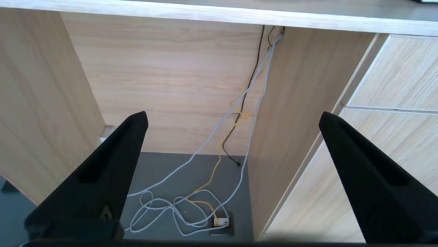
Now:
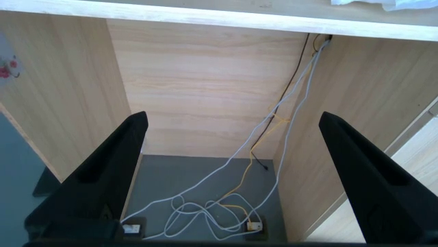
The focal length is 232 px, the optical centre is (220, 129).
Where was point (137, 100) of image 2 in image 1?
[103, 96]
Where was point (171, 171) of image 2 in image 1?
[143, 167]
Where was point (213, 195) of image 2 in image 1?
[183, 191]
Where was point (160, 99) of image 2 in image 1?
[126, 95]
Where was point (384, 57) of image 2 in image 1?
[315, 49]
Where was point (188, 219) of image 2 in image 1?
[155, 214]
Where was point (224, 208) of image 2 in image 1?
[192, 204]
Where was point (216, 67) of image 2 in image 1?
[177, 62]
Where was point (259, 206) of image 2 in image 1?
[225, 202]
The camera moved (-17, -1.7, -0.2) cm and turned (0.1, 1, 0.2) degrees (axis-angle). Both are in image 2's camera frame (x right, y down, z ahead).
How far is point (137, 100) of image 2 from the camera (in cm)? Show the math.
In image 1: (103, 96)
Lens distortion: small
With the camera's turn undone = (103, 96) rotated by (-0.1, -1, -0.2) degrees = (98, 97)
Parallax in x = 98 - 137 = -39 px
Pixels from centre = 98 - 220 = -122 px
Depth = (focal length × move right - pixels from centre × move ahead) / parallax = (232 × (-17) - (-122) × (-0.2)) / (-39) = (-3944 - 24.4) / (-39) = -3968.4 / (-39) = 101.8 cm
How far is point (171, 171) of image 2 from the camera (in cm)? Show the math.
In image 1: (143, 167)
Lens distortion: small
With the camera's turn undone = (143, 167) rotated by (-0.1, -1, -0.2) degrees = (139, 168)
Parallax in x = 139 - 171 = -32 px
Pixels from centre = 139 - 220 = -81 px
Depth = (focal length × move right - pixels from centre × move ahead) / parallax = (232 × (-17) - (-81) × (-0.2)) / (-32) = (-3944 - 16.2) / (-32) = -3960.2 / (-32) = 123.8 cm
